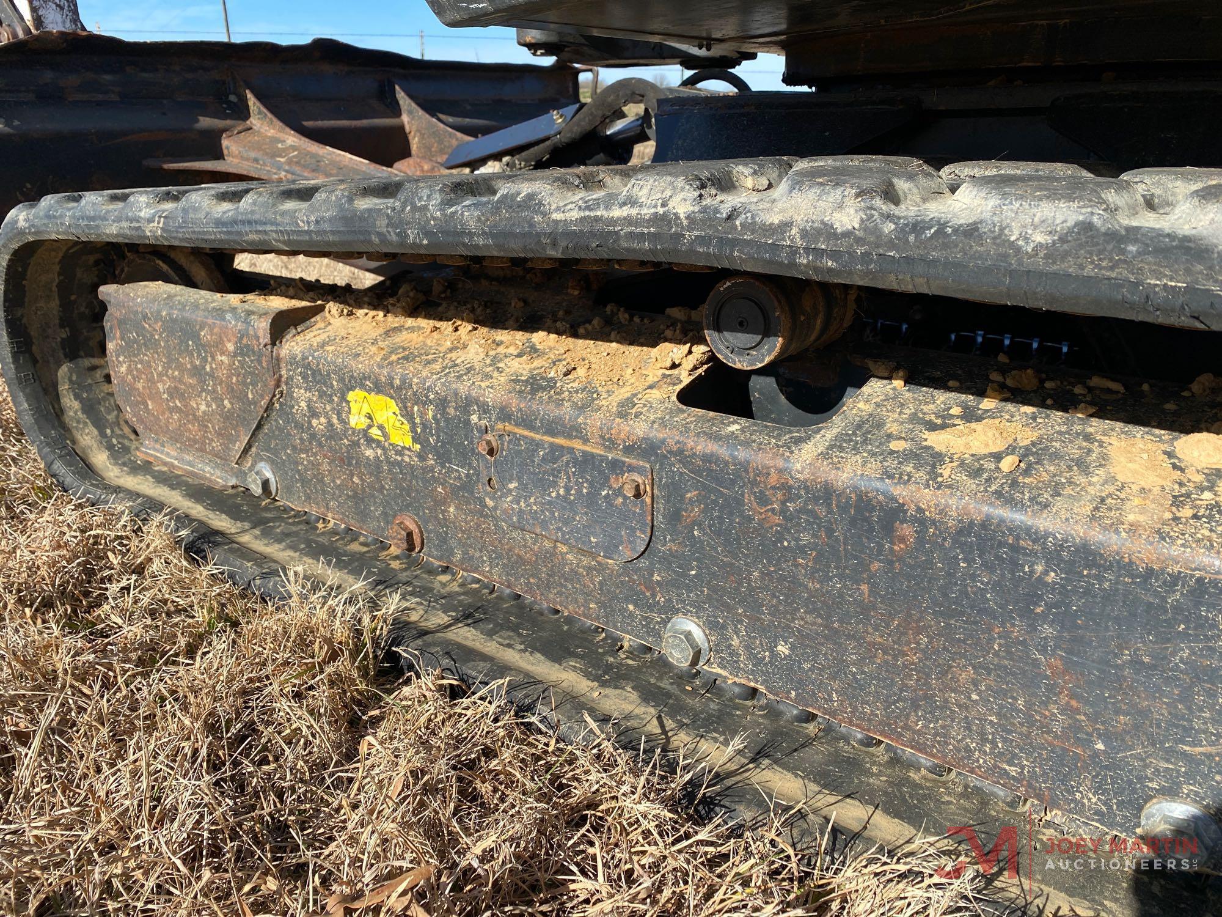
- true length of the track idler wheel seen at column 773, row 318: 0.17 m
